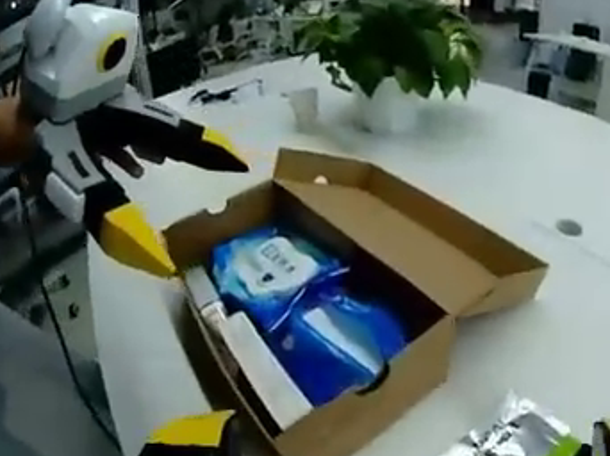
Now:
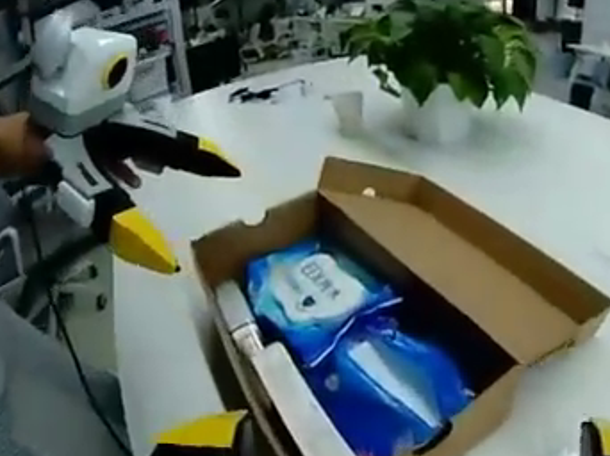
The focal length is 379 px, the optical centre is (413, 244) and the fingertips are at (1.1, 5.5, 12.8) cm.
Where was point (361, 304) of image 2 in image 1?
[313, 276]
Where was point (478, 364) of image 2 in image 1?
[416, 319]
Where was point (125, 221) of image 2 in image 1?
[116, 219]
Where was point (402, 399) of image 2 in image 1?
[348, 352]
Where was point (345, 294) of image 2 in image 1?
[299, 269]
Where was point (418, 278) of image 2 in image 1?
[364, 251]
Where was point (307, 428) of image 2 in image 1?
[268, 383]
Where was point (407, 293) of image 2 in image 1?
[353, 263]
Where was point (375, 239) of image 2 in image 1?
[326, 220]
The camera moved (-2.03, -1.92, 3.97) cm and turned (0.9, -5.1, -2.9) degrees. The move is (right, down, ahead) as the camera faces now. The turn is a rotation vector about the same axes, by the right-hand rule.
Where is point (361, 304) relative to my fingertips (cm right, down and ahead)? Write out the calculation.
Same point in image 1: (313, 276)
Lens distortion: small
Corrected for the turn = (313, 276) rotated by (-0.9, 5.1, 2.9) degrees = (347, 277)
Disparity in y = 277 - 304 = -27 px
Pixels from centre = 277 - 244 = 33 px
Depth = (focal length * move down - pixels from centre * move ahead) / disparity = (379 * (-1.92) - 33 * 3.97) / (-27) = (-727.68 - 131.01) / (-27) = -858.69 / (-27) = 31.8 cm
Right of the camera = (x - centre x) * depth / focal length = (361 - 413) * 31.8 / 379 = -4.4 cm
Down from the camera = (y - centre y) * depth / focal length = (304 - 244) * 31.8 / 379 = 5.0 cm
From the fingertips = (right, down, depth) - fingertips = (-4.4, 5.0, 31.8) - (1.1, 5.5, 12.8) = (-5.5, -0.5, 19.0) cm
Is that point where the fingertips would close? no
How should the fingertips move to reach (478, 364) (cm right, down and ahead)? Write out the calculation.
Same point in image 1: (416, 319)
Lens distortion: too large to triangulate
Depth ~ 25.5 cm
Right of the camera ~ 4.6 cm
Down from the camera ~ 8.4 cm
From the fingertips = (right, down, depth) - fingertips = (4.6, 8.4, 25.5) - (1.1, 5.5, 12.8) = (3.5, 2.9, 12.7) cm
Is that point where the fingertips would close? no
